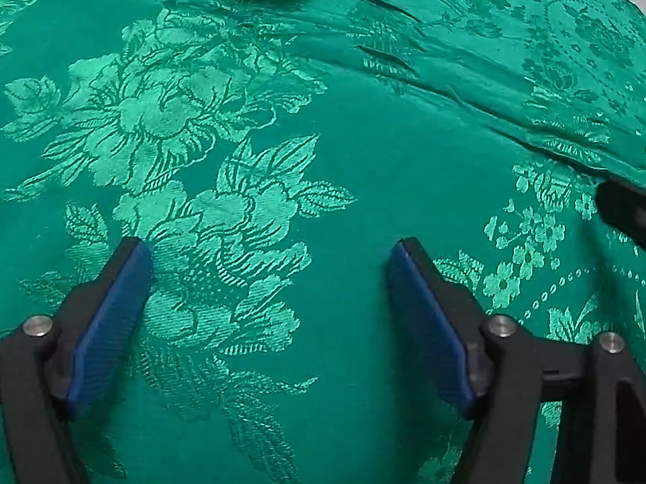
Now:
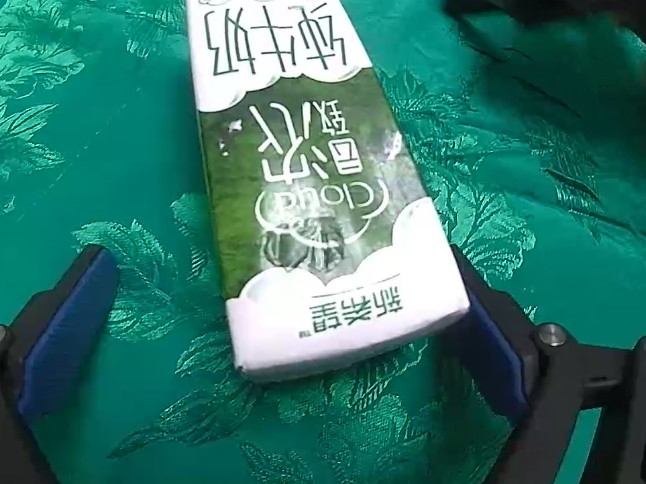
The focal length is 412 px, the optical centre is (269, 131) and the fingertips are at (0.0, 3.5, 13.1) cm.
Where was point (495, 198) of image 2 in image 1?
[297, 61]
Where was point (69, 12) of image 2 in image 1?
out of view
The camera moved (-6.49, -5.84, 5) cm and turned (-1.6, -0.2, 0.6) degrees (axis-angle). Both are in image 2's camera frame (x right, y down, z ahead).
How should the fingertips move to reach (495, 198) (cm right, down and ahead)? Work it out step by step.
Same point in image 1: (297, 61)
Lens distortion: too large to triangulate
Depth by eye: about 12.5 cm
Right of the camera: about 7.8 cm
Down from the camera: about 2.3 cm
Offset = (right, down, depth) - fingertips = (7.8, 2.3, 12.5) - (0.0, 3.5, 13.1) = (7.8, -1.2, -0.6) cm
If I closed now, would that point be between the fingertips? no
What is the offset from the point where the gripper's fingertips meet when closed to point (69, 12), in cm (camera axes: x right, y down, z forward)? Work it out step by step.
Same point in image 1: out of view, so can't triangulate
Depth by eye: about 19.1 cm
Right of the camera: about -10.5 cm
Down from the camera: about -6.2 cm
Offset = (right, down, depth) - fingertips = (-10.5, -6.2, 19.1) - (0.0, 3.5, 13.1) = (-10.5, -9.7, 6.0) cm
If I closed now, would that point be between the fingertips? no
